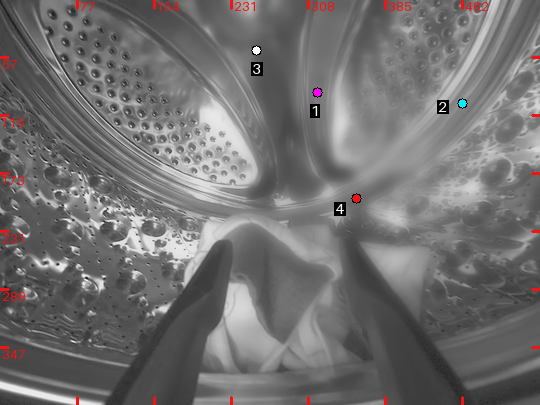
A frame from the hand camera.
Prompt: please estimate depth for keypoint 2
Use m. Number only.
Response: 0.249

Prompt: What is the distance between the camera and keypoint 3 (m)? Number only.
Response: 0.262

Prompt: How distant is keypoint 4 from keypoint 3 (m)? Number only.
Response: 0.188

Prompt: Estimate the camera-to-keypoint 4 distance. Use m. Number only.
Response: 0.317

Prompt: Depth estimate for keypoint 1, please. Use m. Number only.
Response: 0.283

